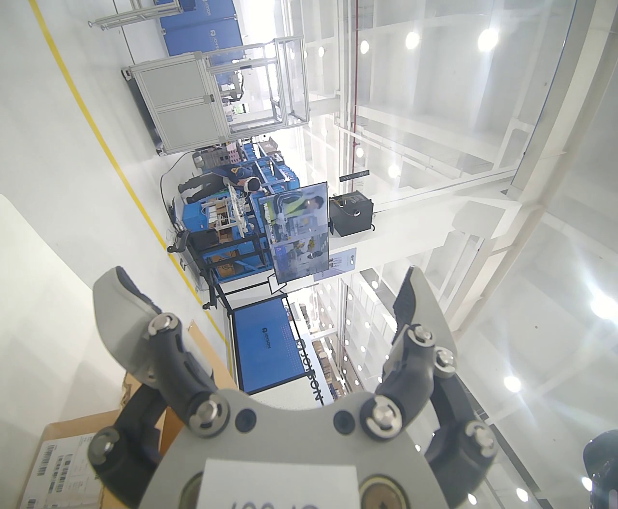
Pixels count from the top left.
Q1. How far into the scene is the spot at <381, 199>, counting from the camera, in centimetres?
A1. 399 cm

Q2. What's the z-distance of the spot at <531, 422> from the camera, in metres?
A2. 3.45 m

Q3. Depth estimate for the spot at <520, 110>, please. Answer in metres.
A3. 2.61 m

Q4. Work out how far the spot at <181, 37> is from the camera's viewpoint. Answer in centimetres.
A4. 352 cm

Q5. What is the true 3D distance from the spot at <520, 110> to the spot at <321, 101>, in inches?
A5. 171 in

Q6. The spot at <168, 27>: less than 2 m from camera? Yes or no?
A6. no

